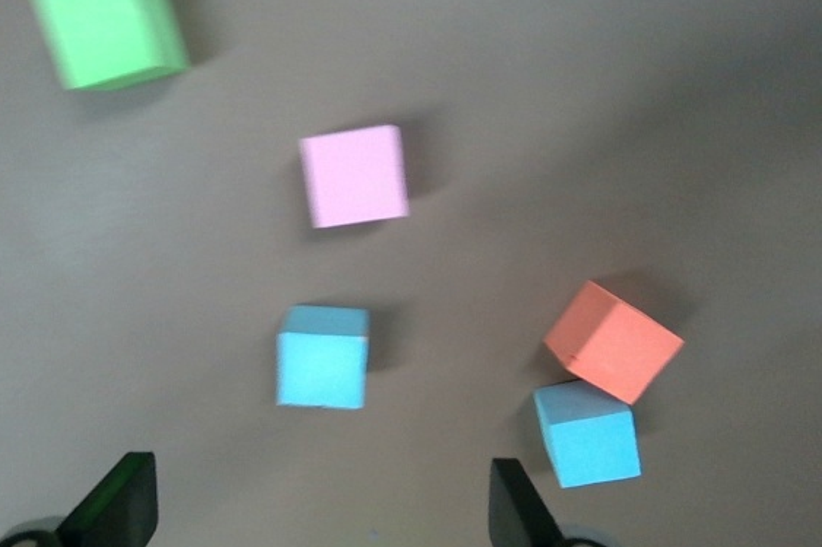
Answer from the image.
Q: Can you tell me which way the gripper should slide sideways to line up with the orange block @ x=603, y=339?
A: right
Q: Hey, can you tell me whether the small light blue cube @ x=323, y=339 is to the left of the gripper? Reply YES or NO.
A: YES
